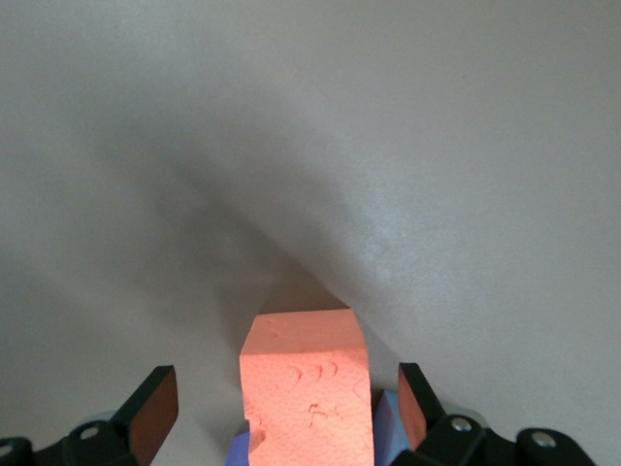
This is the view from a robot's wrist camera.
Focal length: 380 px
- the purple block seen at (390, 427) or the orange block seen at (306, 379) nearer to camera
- The orange block.
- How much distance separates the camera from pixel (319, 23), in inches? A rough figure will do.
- Roughly 8 inches.
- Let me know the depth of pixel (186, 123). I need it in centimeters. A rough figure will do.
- Roughly 21 centimeters.
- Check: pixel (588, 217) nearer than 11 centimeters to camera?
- No.
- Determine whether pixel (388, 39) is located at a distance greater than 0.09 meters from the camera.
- Yes.
